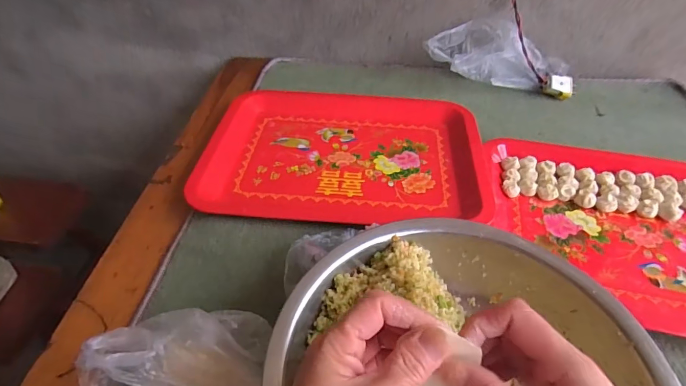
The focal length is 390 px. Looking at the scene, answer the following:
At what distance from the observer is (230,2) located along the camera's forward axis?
2.378 ft

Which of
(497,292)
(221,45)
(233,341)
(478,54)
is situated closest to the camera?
(233,341)

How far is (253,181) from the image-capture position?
52.4 centimetres

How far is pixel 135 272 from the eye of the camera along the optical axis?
0.434 m

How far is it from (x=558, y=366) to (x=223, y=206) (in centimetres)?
38.6

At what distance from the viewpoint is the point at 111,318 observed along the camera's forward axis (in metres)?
0.395

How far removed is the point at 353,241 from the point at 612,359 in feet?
0.735

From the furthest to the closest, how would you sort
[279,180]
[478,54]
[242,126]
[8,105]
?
[8,105], [478,54], [242,126], [279,180]

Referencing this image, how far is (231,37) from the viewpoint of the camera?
770mm

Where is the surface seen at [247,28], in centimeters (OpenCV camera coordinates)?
(-18.2, -31.3, 75.3)

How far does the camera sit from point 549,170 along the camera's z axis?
1.742 feet

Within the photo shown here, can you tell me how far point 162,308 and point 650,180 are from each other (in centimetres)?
60.5

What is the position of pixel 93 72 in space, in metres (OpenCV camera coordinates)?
(-0.531, -0.257, 0.840)

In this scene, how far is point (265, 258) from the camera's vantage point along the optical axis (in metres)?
0.434

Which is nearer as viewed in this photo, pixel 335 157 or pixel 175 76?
pixel 335 157

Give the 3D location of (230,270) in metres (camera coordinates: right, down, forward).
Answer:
(-0.122, 0.083, 0.426)

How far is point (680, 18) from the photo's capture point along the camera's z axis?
66.4 cm

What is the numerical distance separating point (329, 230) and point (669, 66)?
0.727 metres

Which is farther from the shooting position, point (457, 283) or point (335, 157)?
point (335, 157)

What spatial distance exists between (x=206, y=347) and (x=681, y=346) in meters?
0.431

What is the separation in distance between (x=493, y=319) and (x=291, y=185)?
1.125 feet

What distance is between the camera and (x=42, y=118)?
2.925ft

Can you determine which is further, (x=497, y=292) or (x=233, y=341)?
(x=497, y=292)
